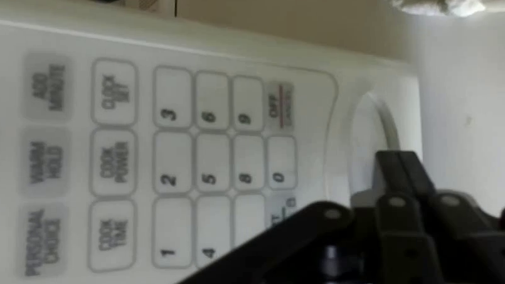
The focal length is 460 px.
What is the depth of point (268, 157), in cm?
15.2
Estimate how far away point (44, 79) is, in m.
0.12
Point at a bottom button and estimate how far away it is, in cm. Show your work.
Pixel: (113, 240)
Edges: (111, 201), (111, 270)
Span in pixels = 270 − 201 = 69 px
Real span ≈ 1.8 cm
Depth = focal length × real span / span in pixels = 460 × 1.8 / 69 = 12.0 cm
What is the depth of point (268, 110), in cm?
15.4
